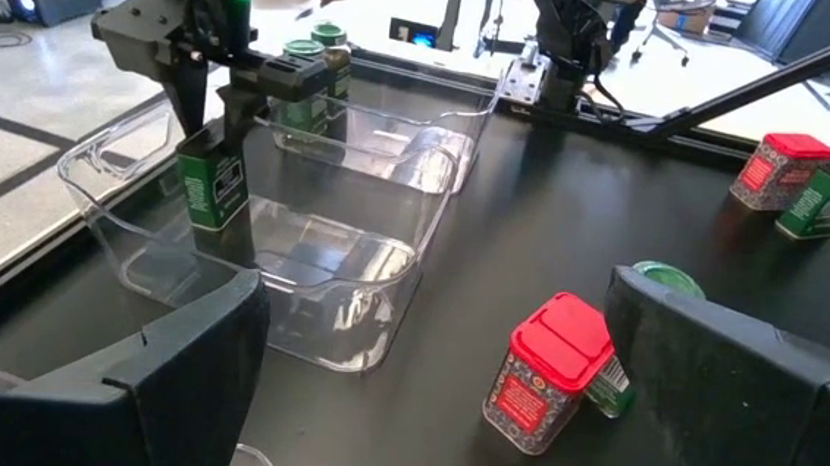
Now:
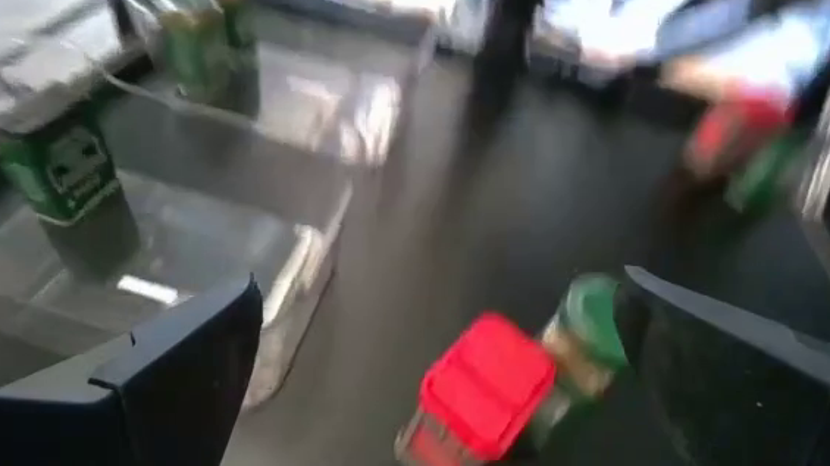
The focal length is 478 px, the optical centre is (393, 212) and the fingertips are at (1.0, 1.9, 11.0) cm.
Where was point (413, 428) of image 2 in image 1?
[502, 380]
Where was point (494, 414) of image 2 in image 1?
[573, 361]
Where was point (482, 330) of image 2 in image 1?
[558, 302]
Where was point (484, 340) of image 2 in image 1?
[560, 309]
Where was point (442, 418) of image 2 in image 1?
[529, 361]
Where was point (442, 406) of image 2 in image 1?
[530, 352]
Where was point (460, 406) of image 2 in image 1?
[544, 353]
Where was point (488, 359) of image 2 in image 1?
[565, 323]
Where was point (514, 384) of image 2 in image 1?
[587, 342]
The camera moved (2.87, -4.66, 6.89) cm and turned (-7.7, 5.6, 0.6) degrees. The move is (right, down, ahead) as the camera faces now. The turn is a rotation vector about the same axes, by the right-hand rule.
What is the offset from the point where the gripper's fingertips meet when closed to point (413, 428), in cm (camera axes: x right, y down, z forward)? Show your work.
In image 1: (502, 380)
Lens distortion: small
With the camera's turn undone = (502, 380) rotated by (7.7, -5.6, -0.6) degrees = (452, 308)
Shift in y = 308 - 428 = -120 px
Pixels from centre = 308 - 212 = 96 px
Depth = (focal length * move down - pixels from centre * move ahead) / shift = (478 * (-4.66) - 96 * 6.89) / (-120) = (-2227.48 - 661.44) / (-120) = -2888.92 / (-120) = 24.1 cm
Right of the camera = (x - centre x) * depth / focal length = (413 - 393) * 24.1 / 478 = 1.0 cm
Down from the camera = (y - centre y) * depth / focal length = (428 - 212) * 24.1 / 478 = 10.9 cm
Offset = (right, down, depth) - fingertips = (1.0, 10.9, 24.1) - (1.0, 1.9, 11.0) = (0.0, 9.0, 13.1) cm
Would closing now pinch that exact spot? no
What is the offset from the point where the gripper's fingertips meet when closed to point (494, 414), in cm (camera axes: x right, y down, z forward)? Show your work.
In image 1: (573, 361)
Lens distortion: small
With the camera's turn undone = (573, 361) rotated by (7.7, -5.6, -0.6) degrees = (518, 288)
Shift in y = 288 - 414 = -126 px
Pixels from centre = 288 - 212 = 76 px
Depth = (focal length * move down - pixels from centre * move ahead) / shift = (478 * (-4.66) - 76 * 6.89) / (-126) = (-2227.48 - 523.64) / (-126) = -2751.12 / (-126) = 21.8 cm
Right of the camera = (x - centre x) * depth / focal length = (494 - 393) * 21.8 / 478 = 4.6 cm
Down from the camera = (y - centre y) * depth / focal length = (414 - 212) * 21.8 / 478 = 9.2 cm
Offset = (right, down, depth) - fingertips = (4.6, 9.2, 21.8) - (1.0, 1.9, 11.0) = (3.6, 7.3, 10.8) cm
Would closing now pinch that exact spot? no
